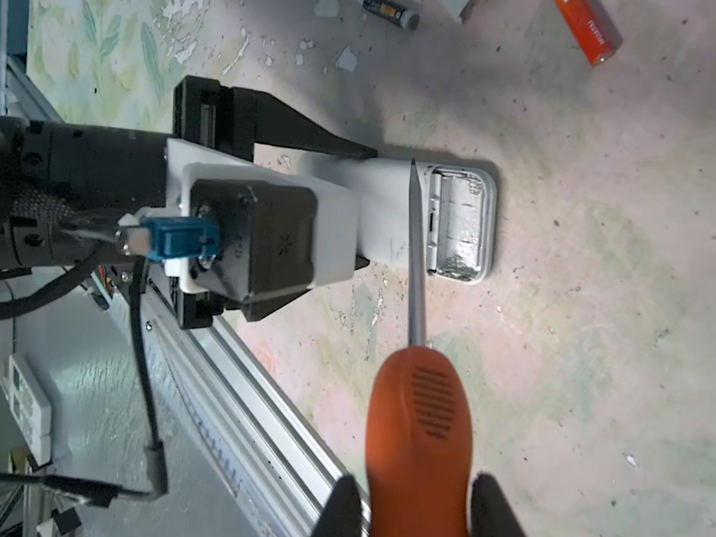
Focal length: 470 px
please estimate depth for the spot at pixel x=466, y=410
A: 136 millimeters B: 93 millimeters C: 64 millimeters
B
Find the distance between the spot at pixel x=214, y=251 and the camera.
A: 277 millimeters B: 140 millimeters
B
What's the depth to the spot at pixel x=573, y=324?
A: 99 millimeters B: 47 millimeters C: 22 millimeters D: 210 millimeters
D
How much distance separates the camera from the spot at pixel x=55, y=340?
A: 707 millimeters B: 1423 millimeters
A
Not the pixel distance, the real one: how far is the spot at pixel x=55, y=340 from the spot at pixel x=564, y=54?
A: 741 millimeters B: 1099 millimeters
A
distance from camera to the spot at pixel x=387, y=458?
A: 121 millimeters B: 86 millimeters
B
